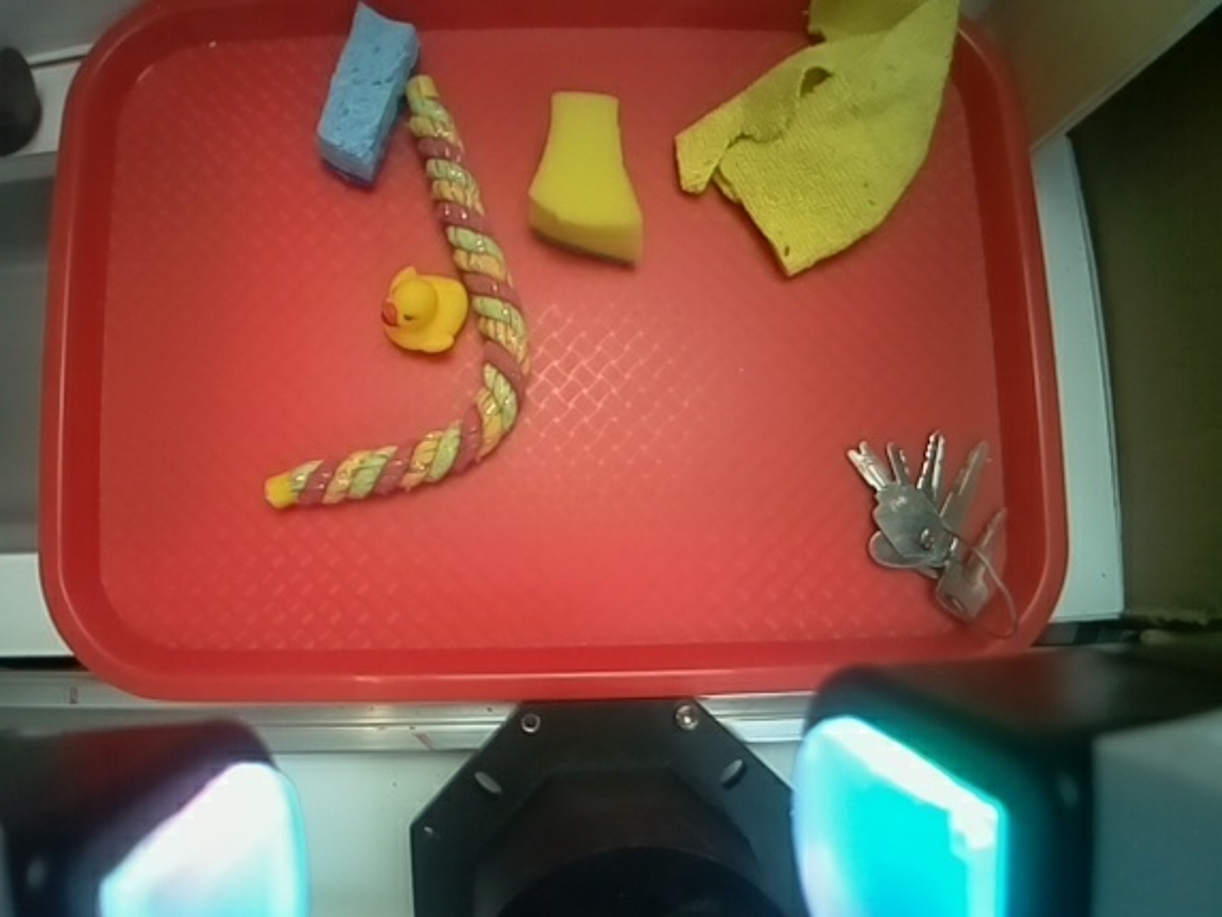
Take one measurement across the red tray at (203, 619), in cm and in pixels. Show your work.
True span ~ 40.7 cm
Edges: (47, 349), (1048, 349)
Span in the image = 1048 - 47 = 1001 px
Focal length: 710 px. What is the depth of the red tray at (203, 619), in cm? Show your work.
Distance = focal length * true span / span in the image = 710 * 40.7 / 1001 = 28.9 cm
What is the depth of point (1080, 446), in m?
0.30
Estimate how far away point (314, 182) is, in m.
0.29
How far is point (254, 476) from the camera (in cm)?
28.3
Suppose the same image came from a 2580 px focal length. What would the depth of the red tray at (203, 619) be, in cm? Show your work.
Distance = focal length * true span / span in the image = 2580 * 40.7 / 1001 = 104.9 cm
